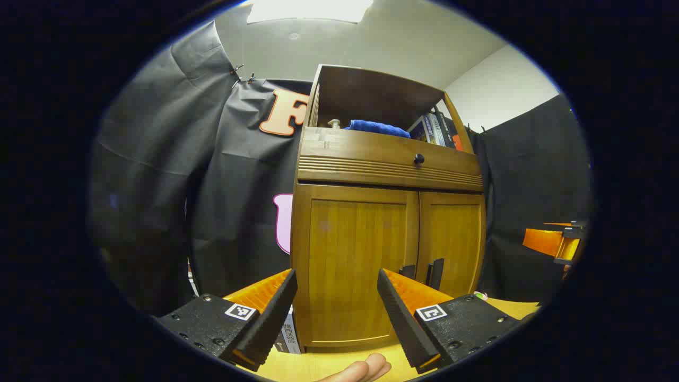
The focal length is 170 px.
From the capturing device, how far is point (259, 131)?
669 millimetres

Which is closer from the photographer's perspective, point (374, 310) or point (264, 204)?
point (374, 310)

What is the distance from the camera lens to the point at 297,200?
321 mm

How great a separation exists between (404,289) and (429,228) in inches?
11.80

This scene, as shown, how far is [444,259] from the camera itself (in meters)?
0.34

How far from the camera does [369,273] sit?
31.1cm

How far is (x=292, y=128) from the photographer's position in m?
0.74

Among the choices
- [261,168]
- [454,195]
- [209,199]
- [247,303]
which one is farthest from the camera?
[261,168]

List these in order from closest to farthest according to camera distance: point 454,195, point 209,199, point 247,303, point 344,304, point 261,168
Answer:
1. point 247,303
2. point 344,304
3. point 454,195
4. point 209,199
5. point 261,168

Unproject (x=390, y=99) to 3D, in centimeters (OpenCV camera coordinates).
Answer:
(24.7, -48.2, 62.7)

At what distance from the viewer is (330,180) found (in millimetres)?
339

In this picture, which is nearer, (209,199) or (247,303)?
(247,303)

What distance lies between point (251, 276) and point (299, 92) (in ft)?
3.44

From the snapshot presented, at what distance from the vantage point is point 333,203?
0.33 m

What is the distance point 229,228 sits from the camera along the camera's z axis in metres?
0.54

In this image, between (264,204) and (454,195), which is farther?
(264,204)

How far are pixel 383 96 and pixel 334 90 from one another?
0.21 m

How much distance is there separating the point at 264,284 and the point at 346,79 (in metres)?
0.74

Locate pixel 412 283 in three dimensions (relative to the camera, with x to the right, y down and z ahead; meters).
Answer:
(0.059, 0.076, 0.106)

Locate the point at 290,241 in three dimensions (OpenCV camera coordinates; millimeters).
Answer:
(-83, 100, 308)

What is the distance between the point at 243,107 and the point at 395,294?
88.6 centimetres

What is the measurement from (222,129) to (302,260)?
0.63 metres

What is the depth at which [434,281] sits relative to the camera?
11.71 inches
